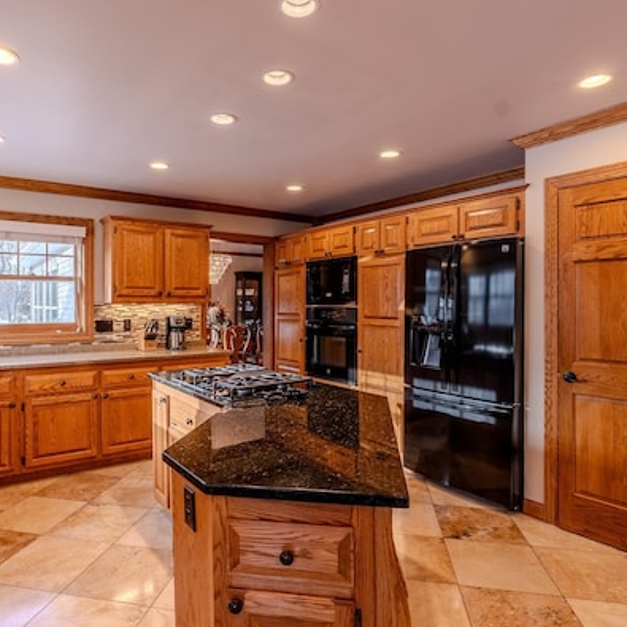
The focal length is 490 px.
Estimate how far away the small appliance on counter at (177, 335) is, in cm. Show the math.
Endpoints: (179, 315), (179, 350)
True size ≈ 34.0 cm
Apparent size = 350 - 315 = 35 px
Distance = focal length · true size / apparent size = 490 · 34.0 / 35 = 476.0 cm
